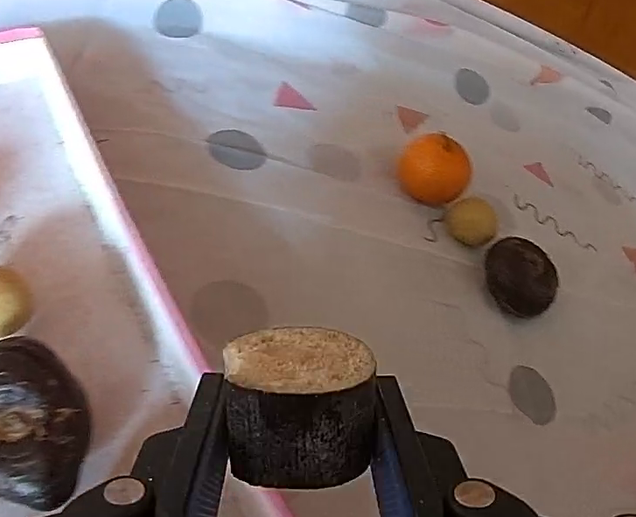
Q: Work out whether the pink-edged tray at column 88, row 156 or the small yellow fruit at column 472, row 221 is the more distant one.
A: I think the small yellow fruit.
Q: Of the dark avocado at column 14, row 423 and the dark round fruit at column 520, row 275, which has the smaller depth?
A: It looks like the dark avocado is nearer.
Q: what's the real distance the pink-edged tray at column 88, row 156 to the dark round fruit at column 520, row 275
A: It comes to 20.2 centimeters.
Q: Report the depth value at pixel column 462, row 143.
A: Roughly 34.5 centimeters from the viewpoint.
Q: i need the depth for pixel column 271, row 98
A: Estimated at 29.9 centimeters.
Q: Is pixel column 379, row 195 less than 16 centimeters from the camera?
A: No.
